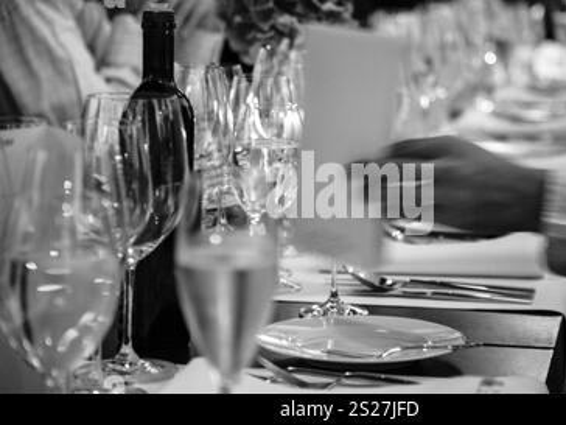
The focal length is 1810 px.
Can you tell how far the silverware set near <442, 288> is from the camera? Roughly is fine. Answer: 1.8 m
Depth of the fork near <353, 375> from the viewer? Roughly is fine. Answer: 1.5 m
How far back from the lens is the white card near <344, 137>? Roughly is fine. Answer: 1.6 m
